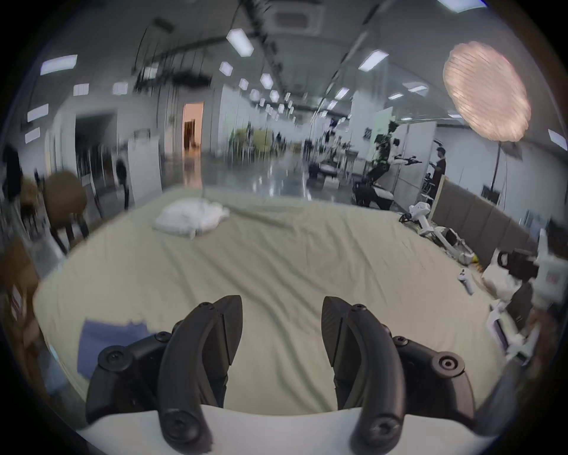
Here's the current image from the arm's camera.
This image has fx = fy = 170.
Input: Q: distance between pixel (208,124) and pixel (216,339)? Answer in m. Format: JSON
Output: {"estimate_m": 7.37}
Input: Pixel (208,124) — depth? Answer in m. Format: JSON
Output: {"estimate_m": 5.39}
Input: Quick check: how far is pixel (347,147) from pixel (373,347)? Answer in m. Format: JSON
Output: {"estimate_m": 4.29}
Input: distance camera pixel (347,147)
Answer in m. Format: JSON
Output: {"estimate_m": 3.56}
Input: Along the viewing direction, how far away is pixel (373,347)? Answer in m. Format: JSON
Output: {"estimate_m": 0.05}
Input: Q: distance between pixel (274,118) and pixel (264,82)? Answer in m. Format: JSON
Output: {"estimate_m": 1.71}
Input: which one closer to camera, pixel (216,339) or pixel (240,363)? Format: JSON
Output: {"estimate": "pixel (216,339)"}
